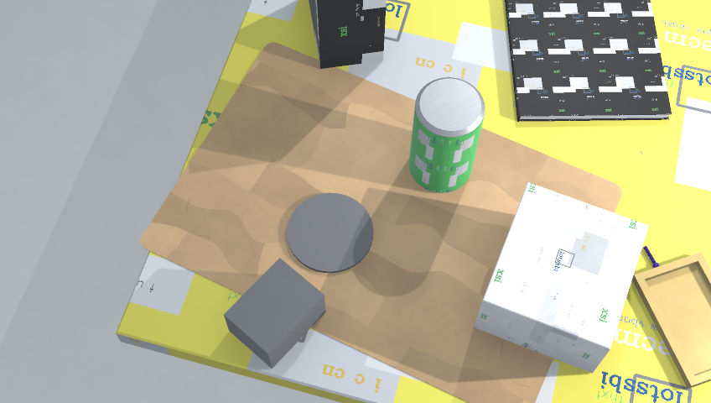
The camera is separated from the block near (275,312) by 915 millimeters.
From where the picture was taken, the coaster near (329,232) is about 997 millimeters away.
From where the picture was taken, the point at (589,78) is about 1074 millimeters away.
Looking at the point at (73,157) and the box near (562,278), what sits nearer the lens is the box near (562,278).
Relative to the camera, the can near (445,133) sits at a depth of 916 millimeters.
